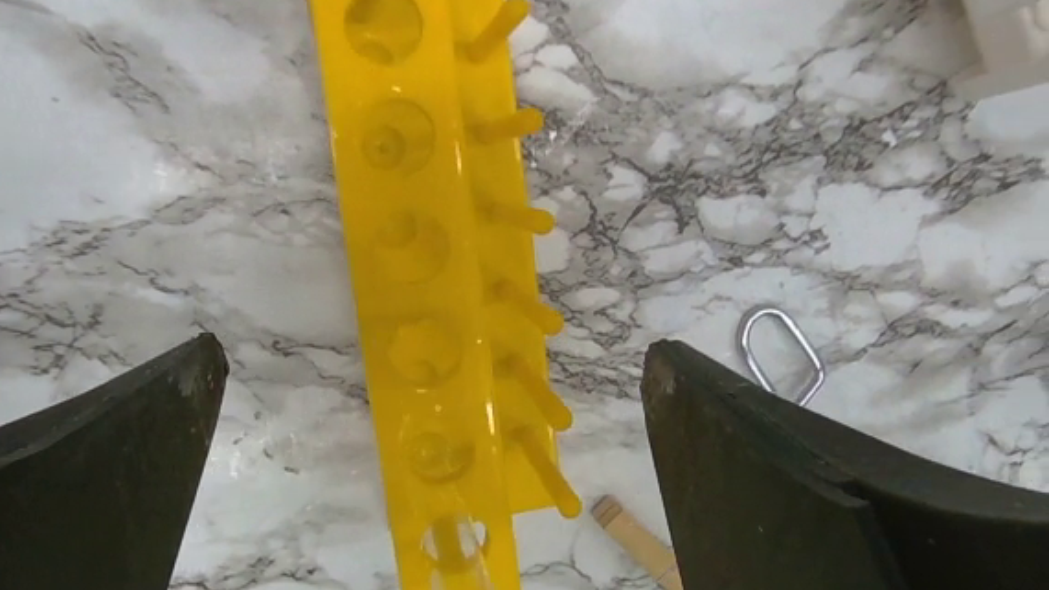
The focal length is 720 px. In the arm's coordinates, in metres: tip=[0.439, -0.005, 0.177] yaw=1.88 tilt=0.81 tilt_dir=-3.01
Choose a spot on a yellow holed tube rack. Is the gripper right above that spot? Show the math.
Yellow holed tube rack: at (414, 24)
Spot straight below the gripper: (405, 313)
Gap right in the picture ≈ 0.002 m
Gap up in the picture ≈ 0.083 m
Picture right, in the arm's axes = (cos(yaw), sin(yaw)) = (cos(1.88), sin(1.88)) = (-0.304, 0.953)
Picture up, in the arm's axes = (-sin(yaw), cos(yaw)) = (-0.953, -0.304)
Move = gap right * picture right + gap up * picture up = 0.002 * (-0.304, 0.953) + 0.083 * (-0.953, -0.304) = (-0.080, -0.023) m
Goal = tip + move = (0.439, -0.005) + (-0.080, -0.023) = (0.359, -0.028) m
Distance to move = sqrt((-0.080)^2 + (-0.023)^2) = 0.083 m
Lined up (within 0.02 m)? 0.083 >= 0.02, so no
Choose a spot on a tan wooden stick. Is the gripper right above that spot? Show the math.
Tan wooden stick: at (658, 561)
Spot straight below the gripper: (405, 313)
Gap right in the picture ≈ 0.120 m
Gap up in the picture ≈ -0.128 m
Picture right, in the arm's axes = (cos(yaw), sin(yaw)) = (cos(1.88), sin(1.88)) = (-0.304, 0.953)
Picture up, in the arm's axes = (-sin(yaw), cos(yaw)) = (-0.953, -0.304)
Move = gap right * picture right + gap up * picture up = 0.120 * (-0.304, 0.953) + (-0.128) * (-0.953, -0.304) = (0.086, 0.153) m
Goal = tip + move = (0.439, -0.005) + (0.086, 0.153) = (0.525, 0.148) m
Distance to move = sqrt(0.086^2 + 0.153^2) = 0.176 m
Lined up (within 0.02 m)? 0.176 >= 0.02, so no
